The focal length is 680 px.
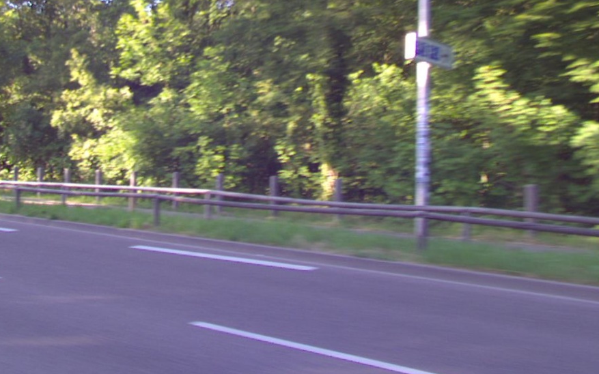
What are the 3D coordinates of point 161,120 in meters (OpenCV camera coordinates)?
(-3.98, -1.85, 19.35)

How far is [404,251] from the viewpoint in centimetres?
922

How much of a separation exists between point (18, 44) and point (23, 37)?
384 millimetres

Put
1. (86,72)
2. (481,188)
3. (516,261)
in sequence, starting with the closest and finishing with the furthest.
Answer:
1. (516,261)
2. (481,188)
3. (86,72)

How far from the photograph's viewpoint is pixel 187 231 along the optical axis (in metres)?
11.1

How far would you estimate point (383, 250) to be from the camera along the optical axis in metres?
9.39

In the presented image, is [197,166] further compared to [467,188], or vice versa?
[197,166]

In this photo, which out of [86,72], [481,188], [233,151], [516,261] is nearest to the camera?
[516,261]

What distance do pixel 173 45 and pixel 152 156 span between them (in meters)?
5.03

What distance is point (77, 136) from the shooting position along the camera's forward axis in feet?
78.0

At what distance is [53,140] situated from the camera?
23385mm

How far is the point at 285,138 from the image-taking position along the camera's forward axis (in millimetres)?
17960

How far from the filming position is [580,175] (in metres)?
13.0

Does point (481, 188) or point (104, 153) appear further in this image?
point (104, 153)

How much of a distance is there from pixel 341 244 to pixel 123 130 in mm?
13336

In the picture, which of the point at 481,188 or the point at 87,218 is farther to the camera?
the point at 481,188

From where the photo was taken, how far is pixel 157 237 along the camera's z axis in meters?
11.2

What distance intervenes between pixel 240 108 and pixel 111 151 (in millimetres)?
4220

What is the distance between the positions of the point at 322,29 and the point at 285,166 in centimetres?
630

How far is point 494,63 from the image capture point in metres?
14.8

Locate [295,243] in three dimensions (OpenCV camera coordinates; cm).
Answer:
(-9, 76, 976)

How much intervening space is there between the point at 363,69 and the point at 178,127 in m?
6.93

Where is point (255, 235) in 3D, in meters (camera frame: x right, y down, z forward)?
(-0.69, 0.71, 10.48)
